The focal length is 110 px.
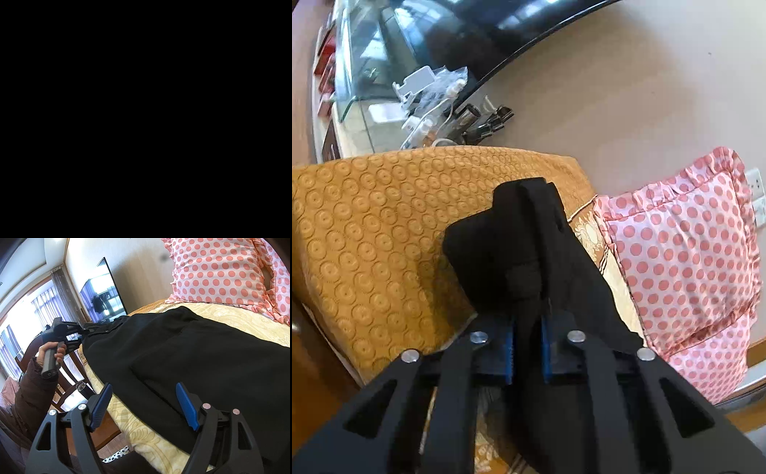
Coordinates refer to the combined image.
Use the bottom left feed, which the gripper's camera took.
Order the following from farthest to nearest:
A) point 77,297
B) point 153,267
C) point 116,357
point 77,297 → point 153,267 → point 116,357

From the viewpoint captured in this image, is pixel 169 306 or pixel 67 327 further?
pixel 169 306

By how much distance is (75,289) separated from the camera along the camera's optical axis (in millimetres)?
2316

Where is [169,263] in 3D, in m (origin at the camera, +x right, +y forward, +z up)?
(0.147, 0.480, 0.551)

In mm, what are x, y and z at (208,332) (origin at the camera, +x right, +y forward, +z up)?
(122, 186, 47)

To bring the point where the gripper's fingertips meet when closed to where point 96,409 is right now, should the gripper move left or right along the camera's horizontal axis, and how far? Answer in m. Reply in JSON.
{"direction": "left", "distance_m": 0.038}

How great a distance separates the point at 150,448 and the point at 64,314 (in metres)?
3.494

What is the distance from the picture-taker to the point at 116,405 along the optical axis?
14.4cm

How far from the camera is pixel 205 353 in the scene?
0.149 m

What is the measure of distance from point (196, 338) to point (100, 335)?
0.287m

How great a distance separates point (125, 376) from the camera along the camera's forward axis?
173 millimetres

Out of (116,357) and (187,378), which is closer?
(187,378)

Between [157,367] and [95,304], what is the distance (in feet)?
4.511

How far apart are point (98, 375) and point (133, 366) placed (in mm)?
72

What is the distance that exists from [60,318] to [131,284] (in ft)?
2.509

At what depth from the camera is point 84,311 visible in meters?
2.755

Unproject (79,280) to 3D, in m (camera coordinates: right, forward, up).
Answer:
(-1.560, 1.863, 1.800)

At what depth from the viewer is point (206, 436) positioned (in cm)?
4.4

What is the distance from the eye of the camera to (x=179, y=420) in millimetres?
99

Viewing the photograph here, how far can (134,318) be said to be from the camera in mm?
341

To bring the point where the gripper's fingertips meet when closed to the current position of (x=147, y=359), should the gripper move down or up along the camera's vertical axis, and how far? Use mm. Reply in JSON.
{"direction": "up", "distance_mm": 31}

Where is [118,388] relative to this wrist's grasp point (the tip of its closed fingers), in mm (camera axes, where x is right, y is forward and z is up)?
(-40, 26, -11)

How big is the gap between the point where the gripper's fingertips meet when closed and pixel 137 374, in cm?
4.1

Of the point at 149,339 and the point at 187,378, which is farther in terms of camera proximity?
the point at 149,339

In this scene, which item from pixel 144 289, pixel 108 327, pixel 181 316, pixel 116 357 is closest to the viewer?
pixel 116 357

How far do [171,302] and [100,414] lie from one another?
551mm

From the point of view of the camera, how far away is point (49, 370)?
192 millimetres
